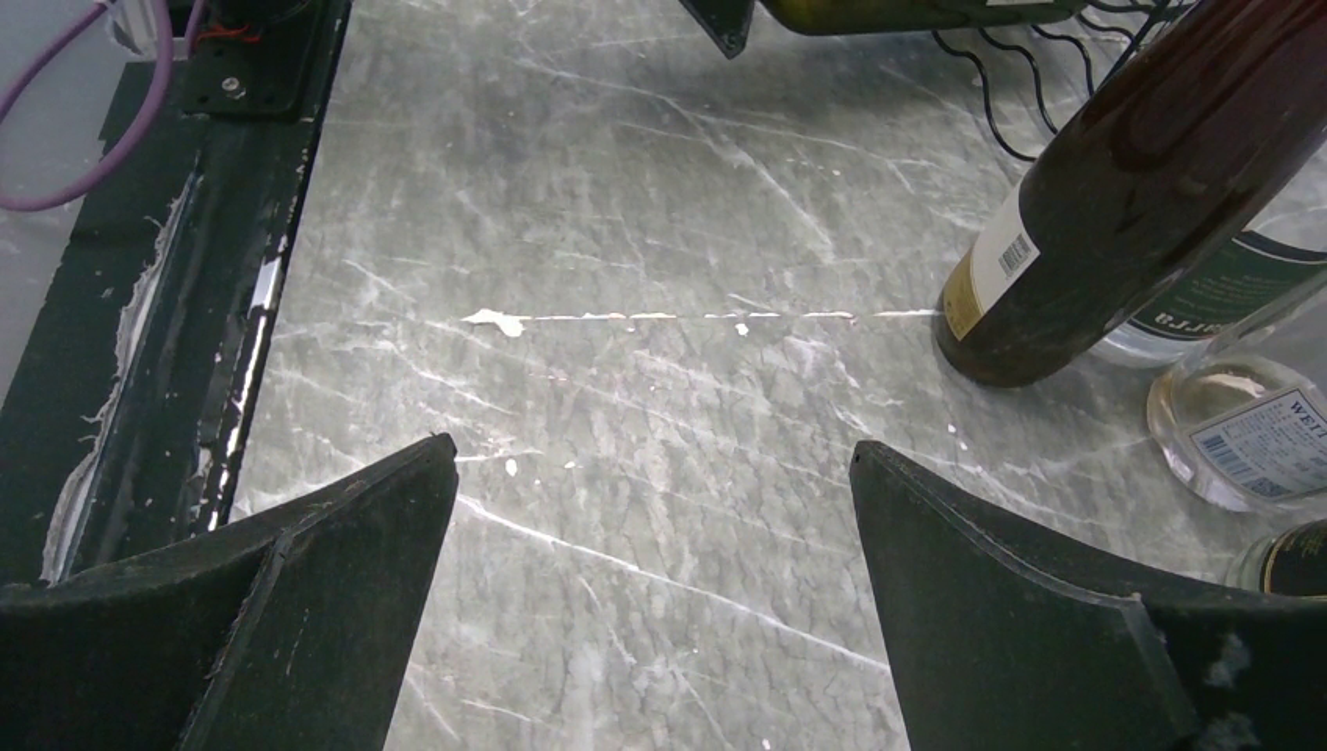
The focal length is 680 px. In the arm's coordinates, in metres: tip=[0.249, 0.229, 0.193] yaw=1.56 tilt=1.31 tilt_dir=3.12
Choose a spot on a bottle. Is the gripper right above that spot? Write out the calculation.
Bottle: at (1182, 147)
Spot straight below the gripper: (648, 581)
Offset right in the picture ≈ 0.171 m
Offset up in the picture ≈ 0.113 m
Picture right, in the arm's axes = (cos(yaw), sin(yaw)) = (cos(1.56), sin(1.56)) = (0.011, 1.000)
Picture up, in the arm's axes = (-sin(yaw), cos(yaw)) = (-1.000, 0.011)
Move = offset right * picture right + offset up * picture up = 0.171 * (0.011, 1.000) + 0.113 * (-1.000, 0.011) = (-0.111, 0.172) m
New position = tip + move = (0.249, 0.229) + (-0.111, 0.172) = (0.138, 0.401) m
Length of the move = sqrt((-0.111)^2 + 0.172^2) = 0.205 m
Lined up (within 0.02 m)? 0.205 >= 0.02, so no
